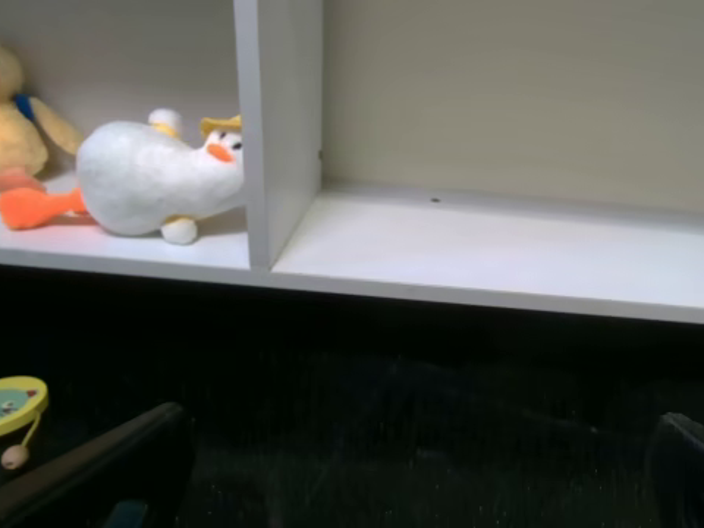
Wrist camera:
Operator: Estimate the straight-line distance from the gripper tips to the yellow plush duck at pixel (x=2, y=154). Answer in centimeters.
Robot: Around 42.8 centimeters to the yellow plush duck at pixel (x=2, y=154).
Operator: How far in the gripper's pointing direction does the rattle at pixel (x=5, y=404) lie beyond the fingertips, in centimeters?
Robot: 13.5 centimeters more.
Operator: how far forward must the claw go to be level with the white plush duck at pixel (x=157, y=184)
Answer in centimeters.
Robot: 21.5 centimeters ahead.
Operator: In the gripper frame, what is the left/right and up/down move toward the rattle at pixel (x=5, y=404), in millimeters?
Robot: The alignment correction needed for the rattle at pixel (x=5, y=404) in the gripper's frame is 252 millimeters to the left and 133 millimeters down.
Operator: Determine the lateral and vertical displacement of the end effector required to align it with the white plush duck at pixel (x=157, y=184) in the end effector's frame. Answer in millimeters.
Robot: To line the gripper up with the white plush duck at pixel (x=157, y=184) in its own frame, it should move 171 millimeters to the left and 22 millimeters down.
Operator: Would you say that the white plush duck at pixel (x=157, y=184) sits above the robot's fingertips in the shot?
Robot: Yes.
